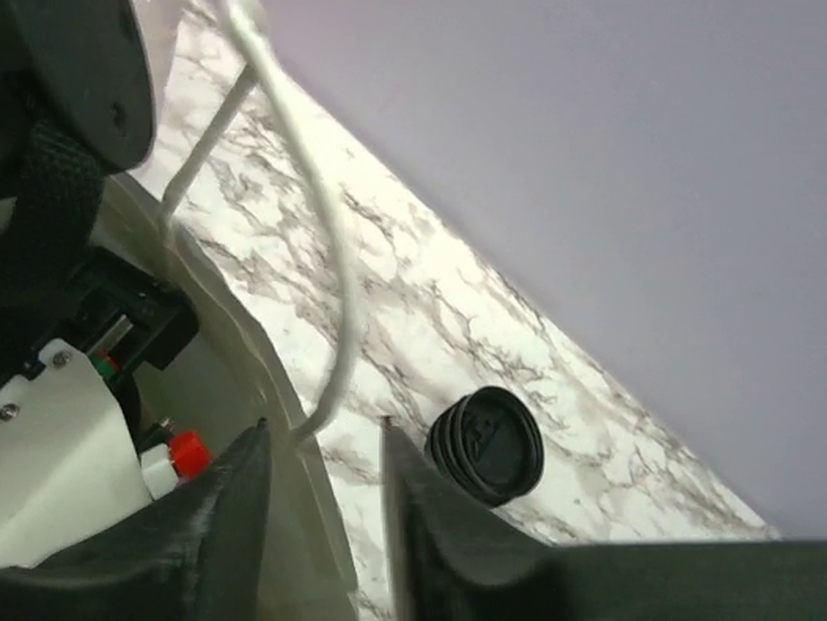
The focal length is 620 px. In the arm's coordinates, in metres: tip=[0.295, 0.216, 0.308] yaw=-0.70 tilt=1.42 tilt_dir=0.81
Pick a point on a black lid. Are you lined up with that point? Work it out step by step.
Black lid: pixel (485, 442)
Where the gripper would land if lowered vertically: (146, 616)
Error right in the picture ≈ 0.241 m
Error up in the picture ≈ 0.139 m
Picture right, in the arm's axes = (cos(yaw), sin(yaw)) = (cos(-0.70), sin(-0.70)) = (0.765, -0.644)
Picture up, in the arm's axes = (-sin(yaw), cos(yaw)) = (0.644, 0.765)
Move = error right × picture right + error up × picture up = 0.241 × (0.765, -0.644) + 0.139 × (0.644, 0.765) = (0.274, -0.049) m
Target = tip + move = (0.295, 0.216) + (0.274, -0.049) = (0.569, 0.167) m
Distance to move = √(0.274² + (-0.049)²) = 0.278 m
Lined up (within 0.02 m)? 0.278 ≥ 0.02, so no
